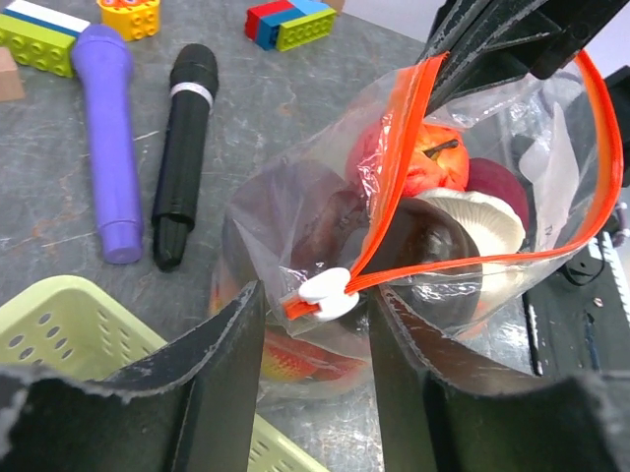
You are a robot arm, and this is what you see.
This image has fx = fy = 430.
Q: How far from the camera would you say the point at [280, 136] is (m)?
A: Estimated at 0.429 m.
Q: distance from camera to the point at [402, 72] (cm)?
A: Estimated at 14.8 cm.
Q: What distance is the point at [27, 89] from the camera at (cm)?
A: I'd estimate 37.5 cm.
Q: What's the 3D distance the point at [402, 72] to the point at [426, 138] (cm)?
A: I'd say 5.7 cm.
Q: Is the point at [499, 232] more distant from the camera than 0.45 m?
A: No.
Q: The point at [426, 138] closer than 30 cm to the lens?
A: Yes.
